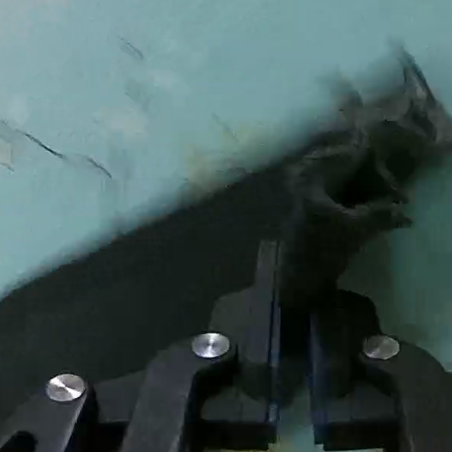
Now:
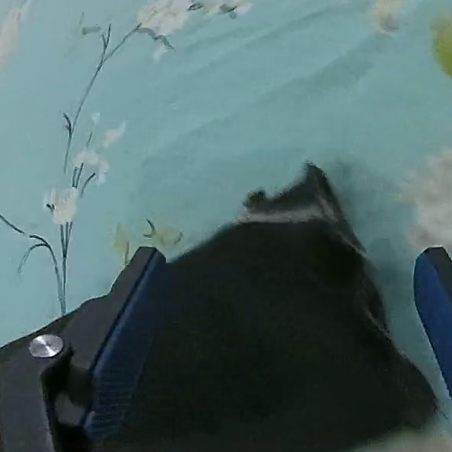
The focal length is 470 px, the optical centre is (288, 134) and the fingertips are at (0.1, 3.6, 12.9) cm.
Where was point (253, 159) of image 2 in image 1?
[343, 58]
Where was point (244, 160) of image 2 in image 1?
[333, 60]
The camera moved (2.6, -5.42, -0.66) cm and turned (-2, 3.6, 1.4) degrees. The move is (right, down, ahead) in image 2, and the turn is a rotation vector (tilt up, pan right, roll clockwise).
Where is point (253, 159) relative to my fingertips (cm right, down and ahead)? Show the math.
In image 1: (343, 58)
Lens distortion: small
Without the rotation = (343, 58) rotated by (2, -3.6, -1.4) degrees = (311, 41)
Parallax in y = 41 − 159 = -118 px
Pixels from centre = 41 − 134 = -93 px
Depth = (focal length × move down − pixels from centre × move ahead) / parallax = (470 × (-5.42) − (-93) × (-0.66)) / (-118) = (-2547.4 − 61.38) / (-118) = -2608.78 / (-118) = 22.1 cm
Right of the camera = (x − centre x) × depth / focal length = (253 − 288) × 22.1 / 470 = -1.6 cm
Down from the camera = (y − centre y) × depth / focal length = (159 − 134) × 22.1 / 470 = 1.2 cm
From the fingertips = (right, down, depth) − fingertips = (-1.6, 1.2, 22.1) − (0.1, 3.6, 12.9) = (-1.7, -2.4, 9.2) cm
Would closing now pinch that exact spot? no
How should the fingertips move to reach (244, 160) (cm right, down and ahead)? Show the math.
In image 1: (333, 60)
Lens distortion: small
Without the rotation = (333, 60) rotated by (2, -3.6, -1.4) degrees = (301, 43)
Parallax in y = 43 − 160 = -117 px
Pixels from centre = 43 − 134 = -91 px
Depth = (focal length × move down − pixels from centre × move ahead) / parallax = (470 × (-5.42) − (-91) × (-0.66)) / (-117) = (-2547.4 − 60.06) / (-117) = -2607.46 / (-117) = 22.3 cm
Right of the camera = (x − centre x) × depth / focal length = (244 − 288) × 22.3 / 470 = -2.1 cm
Down from the camera = (y − centre y) × depth / focal length = (160 − 134) × 22.3 / 470 = 1.2 cm
From the fingertips = (right, down, depth) − fingertips = (-2.1, 1.2, 22.3) − (0.1, 3.6, 12.9) = (-2.2, -2.4, 9.4) cm
Would closing now pinch that exact spot? no
